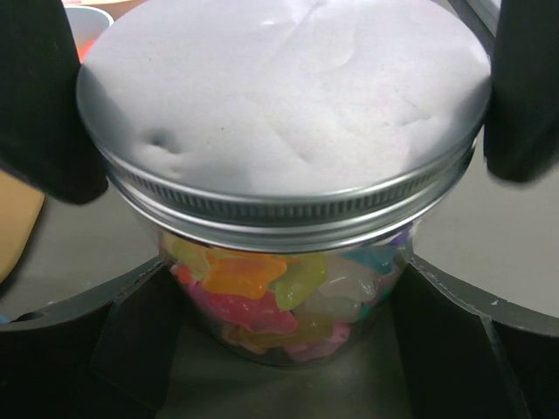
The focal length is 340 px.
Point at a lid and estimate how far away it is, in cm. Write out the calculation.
Position in the image: (282, 126)
Edge pixels: (86, 126), (479, 126)
Apparent size = 479 - 86 = 393 px
Real size ~ 6.7 cm
Distance from the camera = focal length * real size / apparent size = 340 * 6.7 / 393 = 5.8 cm
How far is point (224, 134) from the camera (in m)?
0.056
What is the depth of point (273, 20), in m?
0.076
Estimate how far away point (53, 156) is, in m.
0.063
